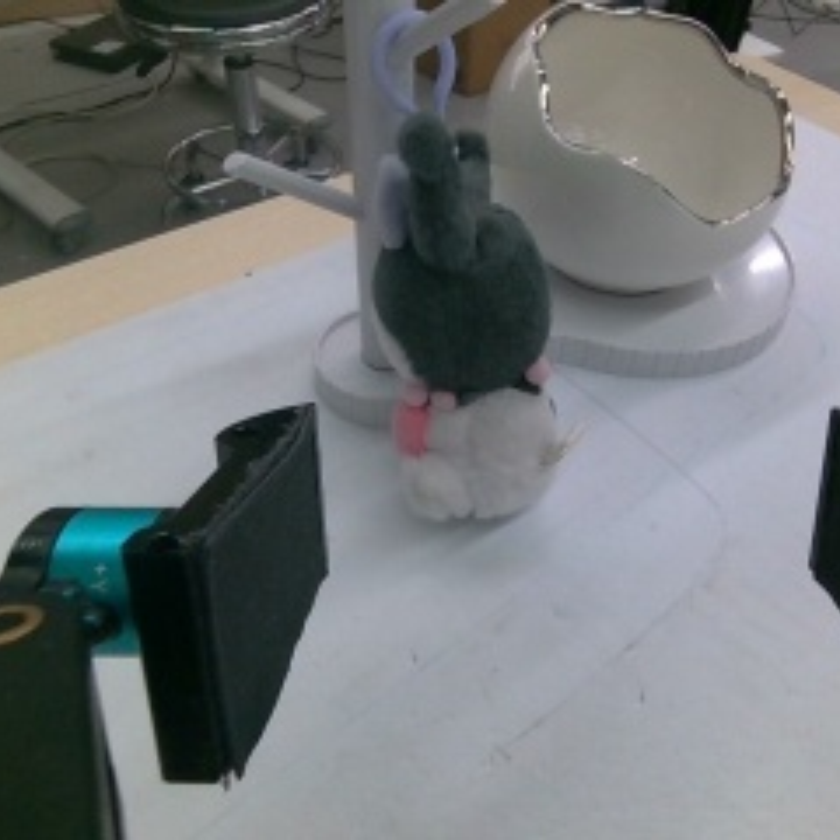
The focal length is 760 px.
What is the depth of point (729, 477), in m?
0.30
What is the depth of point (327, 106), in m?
1.81
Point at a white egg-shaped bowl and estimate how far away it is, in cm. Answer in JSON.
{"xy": [638, 131], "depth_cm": 37.1}
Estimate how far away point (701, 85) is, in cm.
35.6
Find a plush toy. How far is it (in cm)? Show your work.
Pixel: (456, 271)
Edges: (380, 326), (546, 302)
Apparent size = sqrt((546 - 380)**2 + (326 - 302)**2) = 168 px
Physical size ~ 5.1 cm
Depth = focal length * physical size / apparent size = 760 * 5.1 / 168 = 23.1 cm
